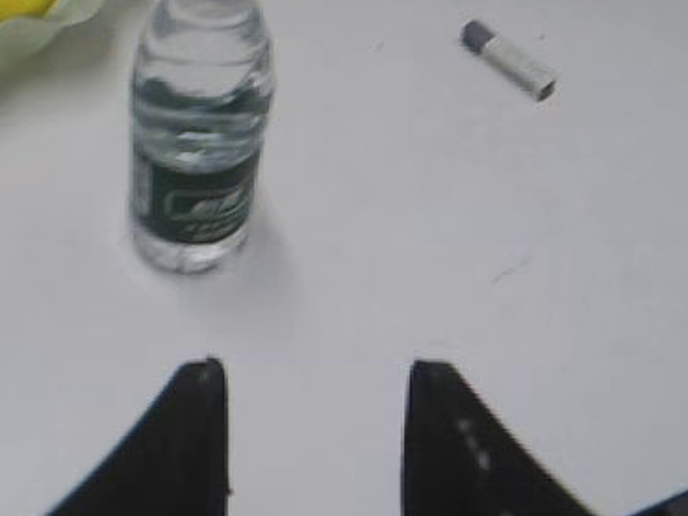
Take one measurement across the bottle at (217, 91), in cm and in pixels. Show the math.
True size ≈ 5.4 cm
Endpoints: (132, 90), (271, 92)
Size in pixels = √((271 - 132)² + (92 - 90)²) = 139 px
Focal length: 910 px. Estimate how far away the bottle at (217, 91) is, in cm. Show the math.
Distance from the camera = focal length · true size / size in pixels = 910 · 5.4 / 139 = 35.4 cm
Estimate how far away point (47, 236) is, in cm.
43.2
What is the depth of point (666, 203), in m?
0.50
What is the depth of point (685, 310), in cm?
45.4
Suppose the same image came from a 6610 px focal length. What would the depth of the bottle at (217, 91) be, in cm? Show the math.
Distance from the camera = focal length · true size / size in pixels = 6610 · 5.4 / 139 = 256.8 cm
